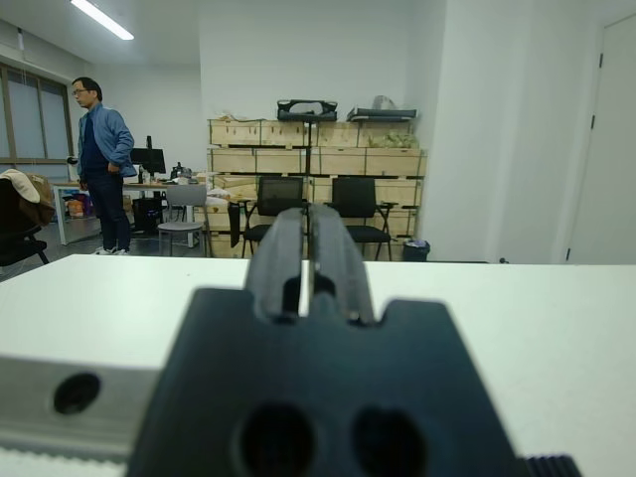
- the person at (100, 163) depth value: 2.36 m
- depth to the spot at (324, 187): 2.69 m
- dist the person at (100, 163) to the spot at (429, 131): 2.71 m
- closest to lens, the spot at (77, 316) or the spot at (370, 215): the spot at (77, 316)
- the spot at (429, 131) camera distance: 2.45 m
